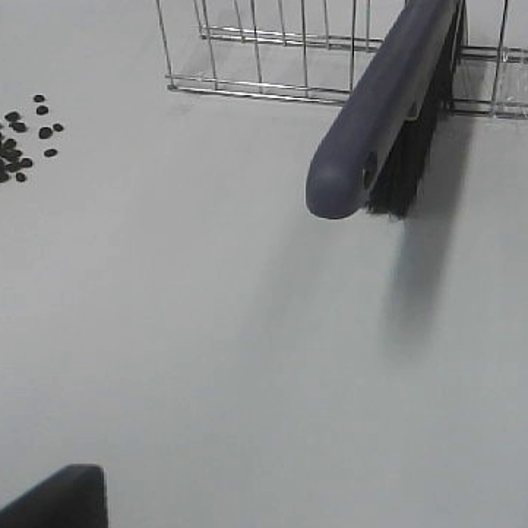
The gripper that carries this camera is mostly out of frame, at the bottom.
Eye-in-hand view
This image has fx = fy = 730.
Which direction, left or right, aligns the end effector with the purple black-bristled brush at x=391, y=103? right
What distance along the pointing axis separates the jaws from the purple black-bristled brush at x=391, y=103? 28.0 cm
